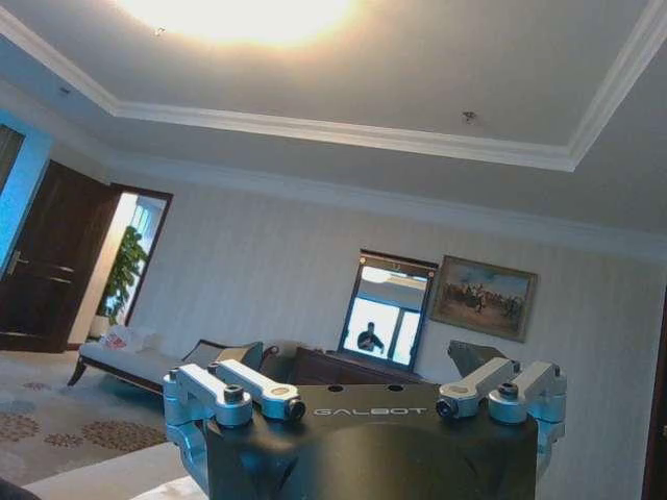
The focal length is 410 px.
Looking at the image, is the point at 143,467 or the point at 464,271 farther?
the point at 464,271

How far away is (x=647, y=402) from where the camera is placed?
10.064 ft

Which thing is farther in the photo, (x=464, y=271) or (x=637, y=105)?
(x=464, y=271)

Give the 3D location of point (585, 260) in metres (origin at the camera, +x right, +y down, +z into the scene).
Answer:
(2.117, 0.050, 3.422)

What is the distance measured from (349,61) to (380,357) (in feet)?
7.902

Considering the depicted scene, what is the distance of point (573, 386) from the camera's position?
3189 millimetres

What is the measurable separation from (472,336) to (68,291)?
14.279 feet

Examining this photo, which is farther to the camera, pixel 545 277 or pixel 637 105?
pixel 545 277

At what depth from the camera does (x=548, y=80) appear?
212.2 centimetres

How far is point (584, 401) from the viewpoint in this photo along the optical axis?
10.416ft

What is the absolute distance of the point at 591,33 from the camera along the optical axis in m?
1.784

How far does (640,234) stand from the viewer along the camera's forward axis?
3360 mm

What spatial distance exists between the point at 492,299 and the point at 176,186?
11.728 feet

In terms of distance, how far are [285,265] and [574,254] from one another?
2.621m

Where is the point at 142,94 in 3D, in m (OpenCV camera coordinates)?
(-1.665, -1.400, 3.547)

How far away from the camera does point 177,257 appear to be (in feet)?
14.624

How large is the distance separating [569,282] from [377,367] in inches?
69.23

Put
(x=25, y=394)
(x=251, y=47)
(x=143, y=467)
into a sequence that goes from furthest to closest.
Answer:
(x=25, y=394), (x=251, y=47), (x=143, y=467)

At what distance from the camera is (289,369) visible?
3.527 m

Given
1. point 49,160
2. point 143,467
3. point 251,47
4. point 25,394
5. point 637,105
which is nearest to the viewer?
point 143,467

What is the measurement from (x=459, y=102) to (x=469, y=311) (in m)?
1.825

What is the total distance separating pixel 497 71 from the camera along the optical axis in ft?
7.082

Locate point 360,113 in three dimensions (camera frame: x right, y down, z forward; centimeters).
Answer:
(18.8, -101.6, 292.7)
